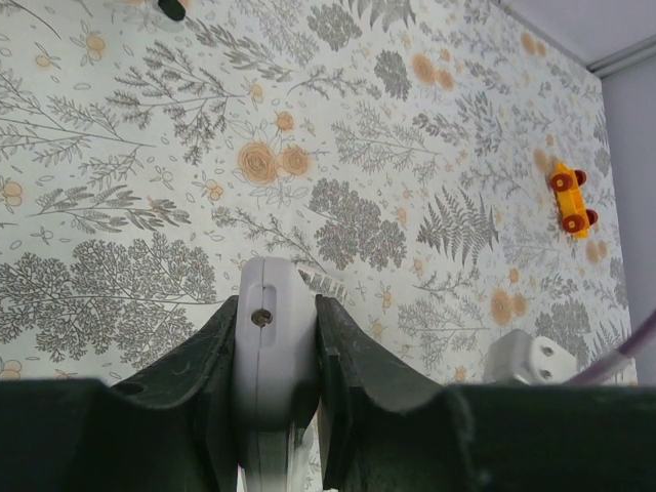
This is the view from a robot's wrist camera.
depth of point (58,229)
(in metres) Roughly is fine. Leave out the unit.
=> 0.29
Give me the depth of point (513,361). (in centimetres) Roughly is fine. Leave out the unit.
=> 26
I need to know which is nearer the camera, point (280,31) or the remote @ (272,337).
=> remote @ (272,337)
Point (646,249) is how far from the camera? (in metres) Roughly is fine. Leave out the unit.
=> 0.81
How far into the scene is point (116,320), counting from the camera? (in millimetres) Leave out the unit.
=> 299
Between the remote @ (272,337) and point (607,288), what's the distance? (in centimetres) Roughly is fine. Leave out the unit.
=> 81
